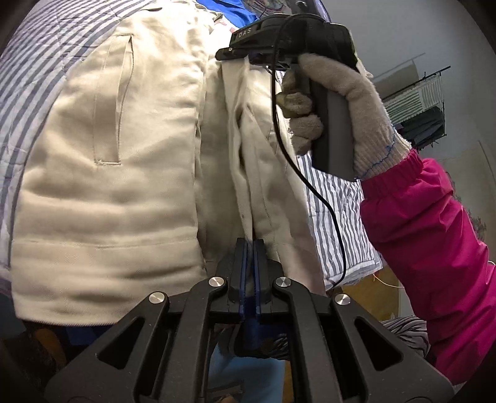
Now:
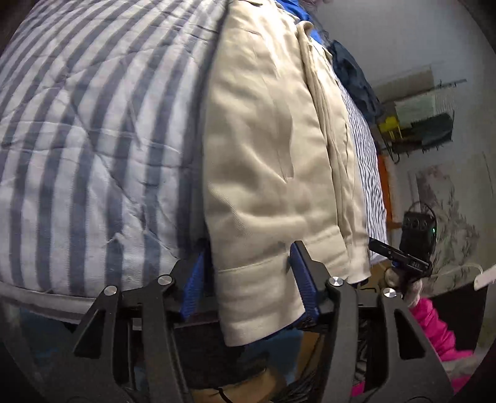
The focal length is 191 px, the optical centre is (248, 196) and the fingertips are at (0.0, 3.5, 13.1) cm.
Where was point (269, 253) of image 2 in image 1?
[37, 234]
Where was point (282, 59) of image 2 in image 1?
[168, 51]
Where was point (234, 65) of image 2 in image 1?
[82, 70]
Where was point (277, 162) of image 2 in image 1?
[90, 146]
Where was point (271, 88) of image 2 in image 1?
[104, 76]
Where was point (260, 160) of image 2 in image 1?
[61, 143]
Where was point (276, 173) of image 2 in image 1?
[82, 156]
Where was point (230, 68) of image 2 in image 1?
[78, 74]
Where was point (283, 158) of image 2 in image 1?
[100, 142]
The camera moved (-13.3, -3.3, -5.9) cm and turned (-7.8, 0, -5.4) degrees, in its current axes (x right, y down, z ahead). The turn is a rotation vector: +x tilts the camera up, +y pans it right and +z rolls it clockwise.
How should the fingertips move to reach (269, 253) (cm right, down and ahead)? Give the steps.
Same point in image 1: (37, 234)
Lens distortion: too large to triangulate
Depth by eye ≈ 11.6 cm
Right of the camera = (x − centre x) × depth ÷ focal length = (269 − 248) × 11.6 ÷ 191 = 1.3 cm
Down from the camera = (y − centre y) × depth ÷ focal length = (253 − 196) × 11.6 ÷ 191 = 3.5 cm
Offset = (right, down, depth) − fingertips = (1.3, 3.5, 11.6) − (0.0, 3.5, 13.1) = (1.3, 0.0, -1.5) cm
Would the fingertips close on that exact spot? yes
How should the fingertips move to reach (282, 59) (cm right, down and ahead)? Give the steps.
Same point in image 1: (168, 51)
Lens distortion: too large to triangulate
Depth by eye ≈ 19.7 cm
Right of the camera ≈ 4.3 cm
Down from the camera ≈ -17.6 cm
Offset = (right, down, depth) − fingertips = (4.3, -17.6, 19.7) − (0.0, 3.5, 13.1) = (4.3, -21.1, 6.6) cm
Would the fingertips close on that exact spot? no
